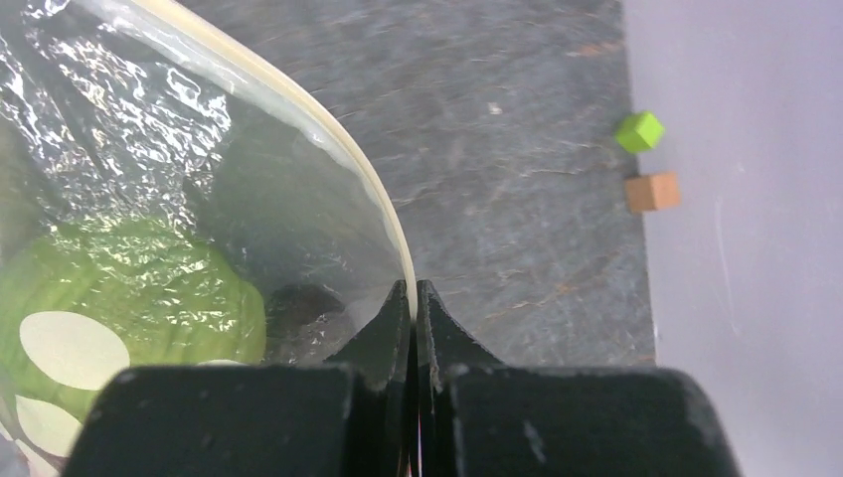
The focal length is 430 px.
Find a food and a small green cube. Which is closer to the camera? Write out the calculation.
Food: at (124, 295), depth ≈ 13.8 cm
Small green cube: at (639, 133), depth ≈ 36.4 cm
Depths: 13.8 < 36.4
Closer: food
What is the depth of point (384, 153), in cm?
30.6
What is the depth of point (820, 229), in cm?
30.0
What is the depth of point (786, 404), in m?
0.329
